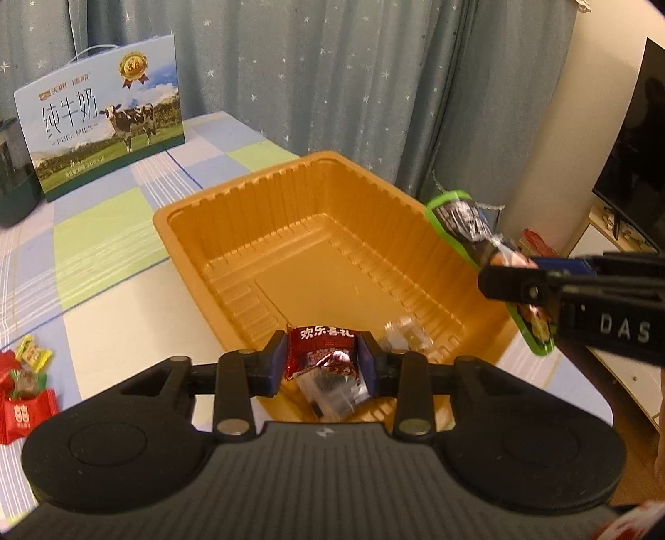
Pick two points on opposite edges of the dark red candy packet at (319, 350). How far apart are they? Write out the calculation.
Actual size ≈ 2.1 cm
Endpoints: (318, 325), (321, 368)
Size in the image = √((321 - 318)² + (368 - 325)²) = 43 px
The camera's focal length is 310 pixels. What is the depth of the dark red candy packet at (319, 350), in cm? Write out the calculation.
Depth = focal length × actual size / size in the image = 310 × 2.1 / 43 = 15.1 cm
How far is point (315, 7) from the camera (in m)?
0.658
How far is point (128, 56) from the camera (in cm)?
31.9
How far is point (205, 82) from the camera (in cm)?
59.1
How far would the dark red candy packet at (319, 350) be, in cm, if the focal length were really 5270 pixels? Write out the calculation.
Depth = focal length × actual size / size in the image = 5270 × 2.1 / 43 = 257.4 cm
